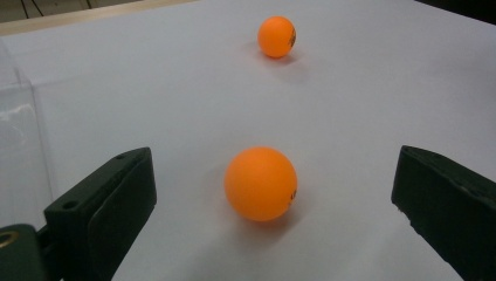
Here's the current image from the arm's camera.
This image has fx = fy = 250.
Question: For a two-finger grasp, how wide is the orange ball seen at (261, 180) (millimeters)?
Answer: 37 mm

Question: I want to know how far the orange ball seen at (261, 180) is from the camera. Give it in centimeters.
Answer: 12 cm

